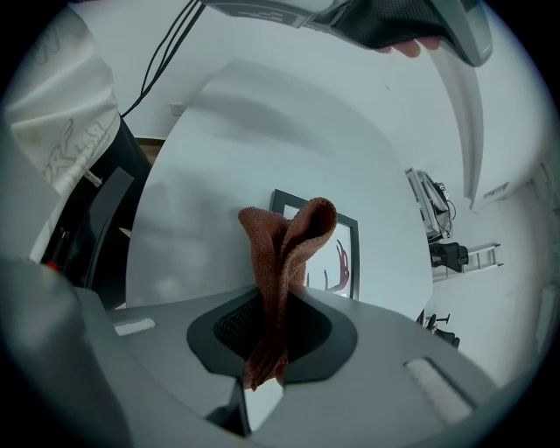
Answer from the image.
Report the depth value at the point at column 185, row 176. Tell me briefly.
About 5.1 in from the camera.

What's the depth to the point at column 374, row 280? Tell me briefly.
That's 7.8 in.

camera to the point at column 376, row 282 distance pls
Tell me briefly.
Somewhere near 7.9 in.

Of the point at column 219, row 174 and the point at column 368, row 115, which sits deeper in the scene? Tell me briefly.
The farther one is the point at column 368, row 115.

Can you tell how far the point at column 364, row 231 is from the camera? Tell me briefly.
It's 8.7 in away.

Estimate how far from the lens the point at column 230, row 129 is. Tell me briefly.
Close to 6.8 in.

